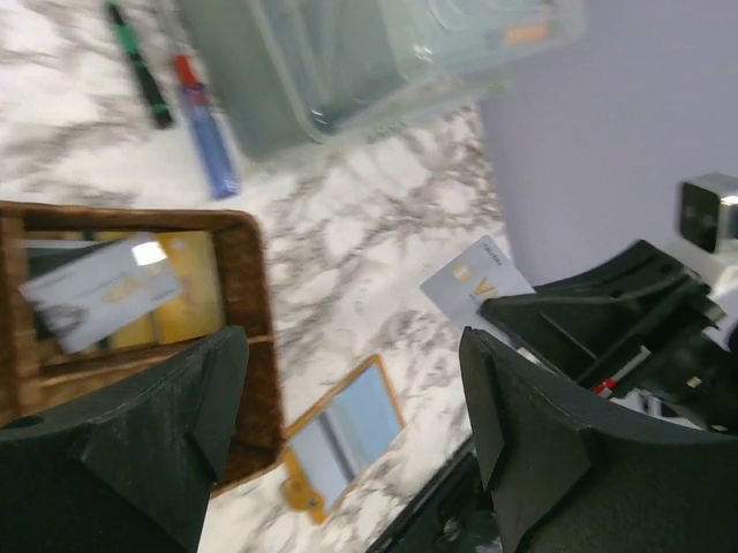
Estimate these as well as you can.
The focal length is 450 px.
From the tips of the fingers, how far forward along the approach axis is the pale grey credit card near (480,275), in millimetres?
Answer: roughly 111mm
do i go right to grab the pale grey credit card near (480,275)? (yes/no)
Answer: yes
